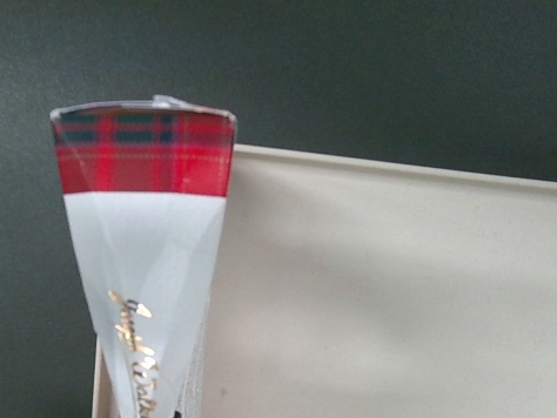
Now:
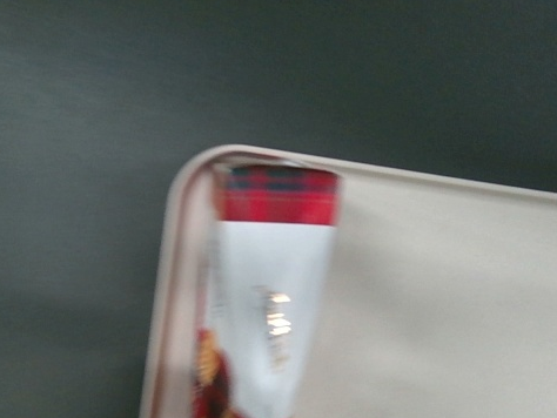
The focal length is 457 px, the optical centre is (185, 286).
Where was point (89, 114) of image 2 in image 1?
[8, 109]
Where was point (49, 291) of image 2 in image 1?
out of view
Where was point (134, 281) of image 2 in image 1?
[71, 295]
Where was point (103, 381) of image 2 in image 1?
[44, 408]
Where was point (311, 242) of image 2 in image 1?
moved
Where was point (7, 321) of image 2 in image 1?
out of view
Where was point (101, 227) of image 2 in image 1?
[30, 236]
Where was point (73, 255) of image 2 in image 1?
[0, 269]
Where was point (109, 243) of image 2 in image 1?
[40, 254]
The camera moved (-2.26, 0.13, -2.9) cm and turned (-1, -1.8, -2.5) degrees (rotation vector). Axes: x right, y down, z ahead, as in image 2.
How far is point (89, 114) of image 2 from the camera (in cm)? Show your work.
Match in image 1: (8, 109)
Lens distortion: small
Corrected for the turn = (8, 109) rotated by (1, 1.8, 2.5) degrees = (31, 95)
Disparity in x = 31 - 89 = -58 px
Pixels from centre = 31 - 185 = -154 px
Depth = (focal length · move right - pixels from centre · move ahead) / disparity = (457 · (-2.26) - (-154) · (-2.9)) / (-58) = (-1032.82 - 446.6) / (-58) = -1479.42 / (-58) = 25.5 cm
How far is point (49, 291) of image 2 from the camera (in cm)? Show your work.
Match in image 1: out of view, so can't triangulate
Estimated depth ≈ 27.8 cm
